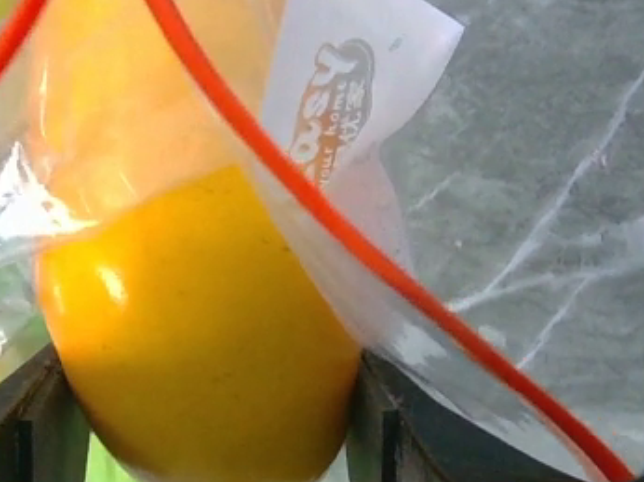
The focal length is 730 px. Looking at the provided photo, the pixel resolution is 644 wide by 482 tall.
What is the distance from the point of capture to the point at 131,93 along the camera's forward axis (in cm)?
11.4

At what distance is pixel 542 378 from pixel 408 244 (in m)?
0.056

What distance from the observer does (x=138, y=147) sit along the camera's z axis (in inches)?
4.48

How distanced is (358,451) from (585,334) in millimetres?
109

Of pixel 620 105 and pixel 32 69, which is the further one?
pixel 620 105

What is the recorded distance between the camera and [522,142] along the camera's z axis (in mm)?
231

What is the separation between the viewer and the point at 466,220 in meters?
0.234

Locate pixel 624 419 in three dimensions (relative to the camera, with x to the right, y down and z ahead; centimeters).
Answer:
(8.7, 5.2, 21.7)

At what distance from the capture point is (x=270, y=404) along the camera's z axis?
4.70 inches

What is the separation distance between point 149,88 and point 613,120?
0.516 feet

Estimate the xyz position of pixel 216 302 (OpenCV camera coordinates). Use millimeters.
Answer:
(-17, 10, 114)

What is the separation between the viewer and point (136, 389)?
4.54 inches

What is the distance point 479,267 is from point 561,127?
4.8cm

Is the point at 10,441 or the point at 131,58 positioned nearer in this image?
the point at 10,441

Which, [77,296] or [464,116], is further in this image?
[464,116]

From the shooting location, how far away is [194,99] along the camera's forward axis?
11.6 centimetres

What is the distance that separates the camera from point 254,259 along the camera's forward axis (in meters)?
0.117
